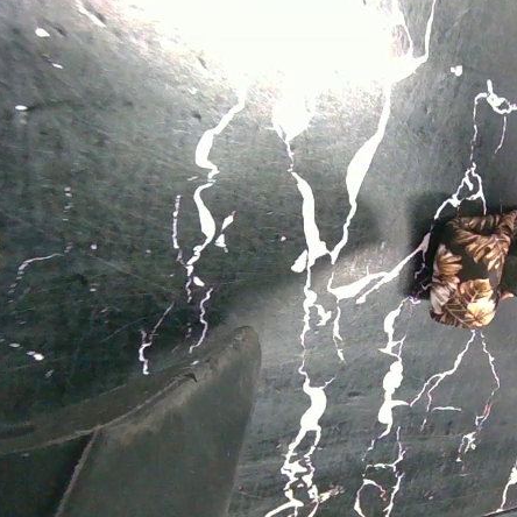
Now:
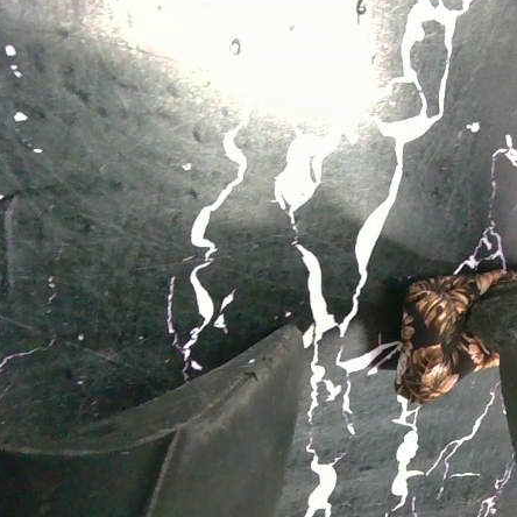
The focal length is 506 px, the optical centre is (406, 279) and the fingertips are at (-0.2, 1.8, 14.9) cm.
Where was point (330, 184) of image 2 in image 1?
[323, 116]
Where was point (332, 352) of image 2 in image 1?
[324, 278]
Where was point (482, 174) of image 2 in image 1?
[464, 116]
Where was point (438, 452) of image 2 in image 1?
[421, 384]
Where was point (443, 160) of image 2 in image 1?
[428, 100]
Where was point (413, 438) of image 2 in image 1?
[399, 368]
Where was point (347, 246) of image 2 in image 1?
[339, 176]
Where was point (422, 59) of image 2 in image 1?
[409, 2]
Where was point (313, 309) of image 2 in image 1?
[307, 235]
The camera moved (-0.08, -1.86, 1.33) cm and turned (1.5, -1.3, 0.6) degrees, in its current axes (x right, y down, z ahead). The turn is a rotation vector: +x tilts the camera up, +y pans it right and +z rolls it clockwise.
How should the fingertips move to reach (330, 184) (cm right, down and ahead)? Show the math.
Match in image 1: (323, 116)
Lens distortion: small
With the camera's turn undone = (323, 116) rotated by (-1.5, 1.3, -0.6) degrees = (334, 132)
Disparity in y = 132 - 184 = -52 px
Pixels from centre = 132 - 279 = -147 px
Depth = (focal length · move down - pixels from centre · move ahead) / disparity = (506 · (-1.86) - (-147) · 1.33) / (-52) = (-941.16 - (-195.51)) / (-52) = -745.65 / (-52) = 14.3 cm
Right of the camera = (x - centre x) · depth / focal length = (330 - 406) · 14.3 / 506 = -2.1 cm
Down from the camera = (y - centre y) · depth / focal length = (184 - 279) · 14.3 / 506 = -2.7 cm
Offset = (right, down, depth) - fingertips = (-2.1, -2.7, 14.3) - (-0.2, 1.8, 14.9) = (-1.9, -4.5, -0.6) cm
Is that point where the fingertips would close? no
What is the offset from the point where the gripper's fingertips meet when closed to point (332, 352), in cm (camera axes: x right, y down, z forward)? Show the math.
Match in image 1: (324, 278)
Lens distortion: small
With the camera's turn undone = (324, 278) rotated by (-1.5, 1.3, -0.6) degrees = (336, 292)
Disparity in y = 292 - 352 = -60 px
Pixels from centre = 292 - 279 = 13 px
Depth = (focal length · move down - pixels from centre · move ahead) / disparity = (506 · (-1.86) - 13 · 1.33) / (-60) = (-941.16 - 17.29) / (-60) = -958.45 / (-60) = 16.0 cm
Right of the camera = (x - centre x) · depth / focal length = (332 - 406) · 16.0 / 506 = -2.3 cm
Down from the camera = (y - centre y) · depth / focal length = (352 - 279) · 16.0 / 506 = 2.3 cm
Offset = (right, down, depth) - fingertips = (-2.3, 2.3, 16.0) - (-0.2, 1.8, 14.9) = (-2.1, 0.5, 1.1) cm
Is that point where the fingertips would close? maybe
